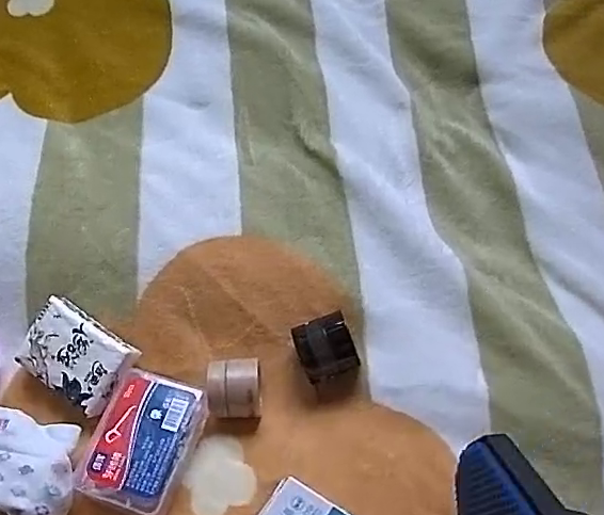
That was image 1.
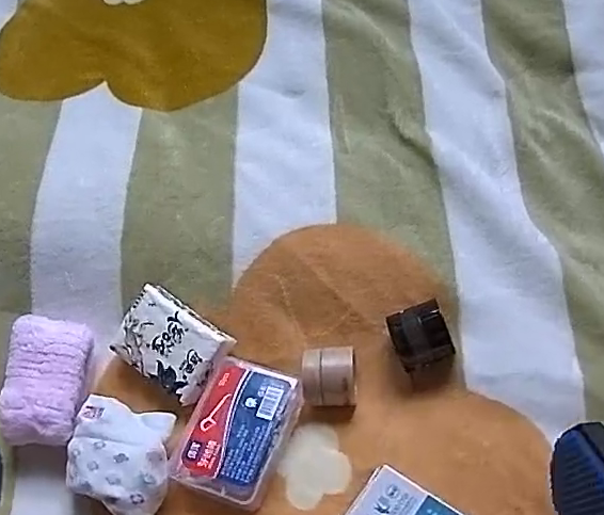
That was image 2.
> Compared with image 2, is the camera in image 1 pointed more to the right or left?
right
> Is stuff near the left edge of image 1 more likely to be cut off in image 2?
no
